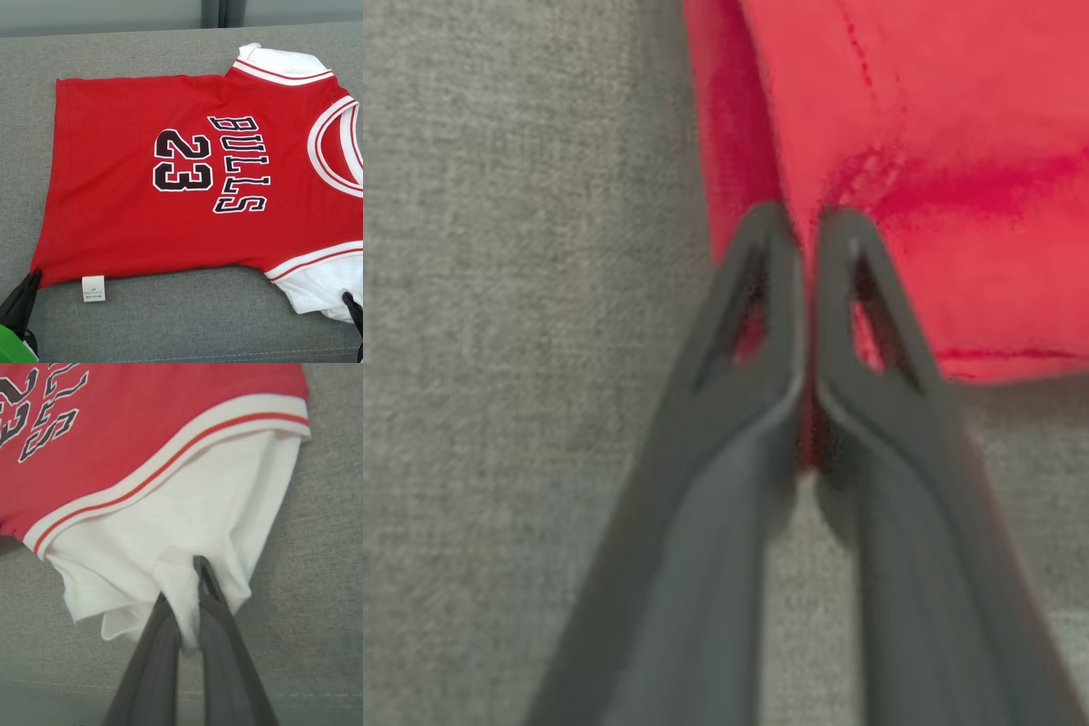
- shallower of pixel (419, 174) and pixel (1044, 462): Pixel (419, 174).
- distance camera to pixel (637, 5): 15 cm.
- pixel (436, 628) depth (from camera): 12 cm.
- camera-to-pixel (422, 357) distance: 13 cm.
